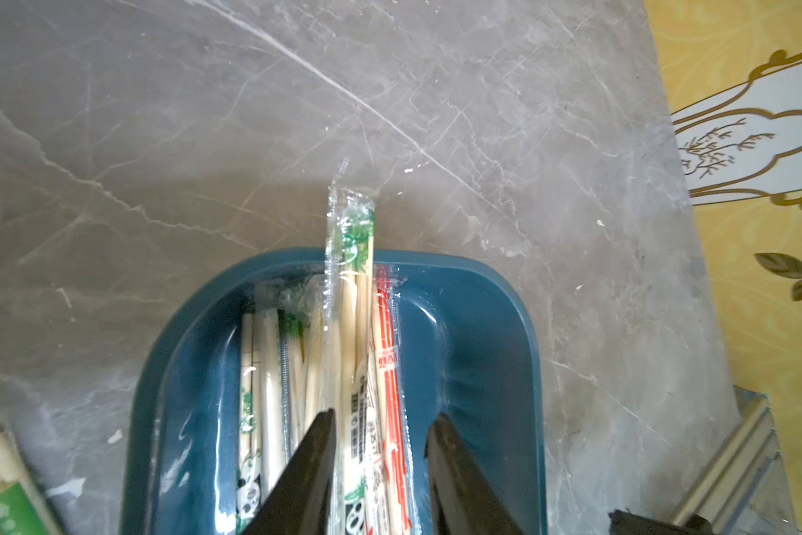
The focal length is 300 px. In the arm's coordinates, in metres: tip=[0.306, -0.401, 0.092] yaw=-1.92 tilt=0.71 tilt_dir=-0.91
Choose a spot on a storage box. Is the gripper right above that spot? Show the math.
Storage box: pixel (493, 297)
Where the gripper would land: (328, 384)
Offset right in the picture ≈ 0.072 m
Offset up in the picture ≈ 0.040 m
Picture right, in the arm's axes = (cos(yaw), sin(yaw)) = (cos(-1.92), sin(-1.92)) = (-0.342, -0.940)
Picture up, in the arm's axes = (-sin(yaw), cos(yaw)) = (0.940, -0.342)
Move = offset right × picture right + offset up × picture up = 0.072 × (-0.342, -0.940) + 0.040 × (0.940, -0.342) = (0.013, -0.081) m
Target = tip + move = (0.306, -0.401) + (0.013, -0.081) = (0.319, -0.482) m
Length of the move = √(0.013² + (-0.081)²) = 0.082 m
Lined up (within 0.02 m)? 0.082 ≥ 0.02, so no
